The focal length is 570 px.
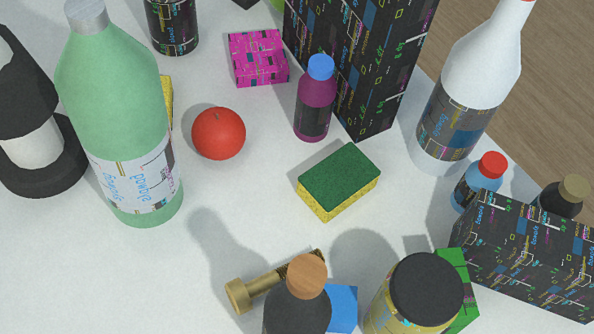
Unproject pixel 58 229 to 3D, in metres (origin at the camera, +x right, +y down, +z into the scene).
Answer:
(-0.279, 0.073, 0.665)

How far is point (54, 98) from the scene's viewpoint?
578 millimetres

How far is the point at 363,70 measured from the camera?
653 mm

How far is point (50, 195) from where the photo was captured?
67.7 centimetres

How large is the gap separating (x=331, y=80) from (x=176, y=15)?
23.1 centimetres

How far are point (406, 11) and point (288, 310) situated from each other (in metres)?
0.31

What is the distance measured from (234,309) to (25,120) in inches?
11.57

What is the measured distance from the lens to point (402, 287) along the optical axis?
511mm

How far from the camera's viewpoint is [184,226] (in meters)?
0.68

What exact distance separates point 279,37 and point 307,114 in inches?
6.49

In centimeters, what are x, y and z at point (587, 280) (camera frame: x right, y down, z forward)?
(29.4, 11.5, 57.2)

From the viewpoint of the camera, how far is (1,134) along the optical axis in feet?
1.85

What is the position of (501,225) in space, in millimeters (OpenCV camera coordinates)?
(216, 62, 596)

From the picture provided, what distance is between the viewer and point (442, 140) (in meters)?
0.67

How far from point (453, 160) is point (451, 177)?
4.5 centimetres

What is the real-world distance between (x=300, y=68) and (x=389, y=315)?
1.341 feet

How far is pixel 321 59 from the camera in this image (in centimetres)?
65.2

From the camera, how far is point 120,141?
51.1 centimetres
